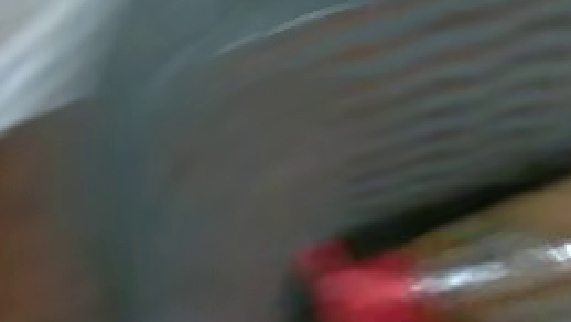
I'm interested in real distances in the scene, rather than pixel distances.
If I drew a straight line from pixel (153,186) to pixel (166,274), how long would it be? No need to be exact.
Around 6 cm.
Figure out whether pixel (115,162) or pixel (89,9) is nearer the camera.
That's pixel (89,9).
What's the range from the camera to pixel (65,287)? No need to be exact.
Depth: 47 cm.
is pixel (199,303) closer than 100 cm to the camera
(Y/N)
Y
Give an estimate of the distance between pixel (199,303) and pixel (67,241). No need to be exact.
I get 10 cm.
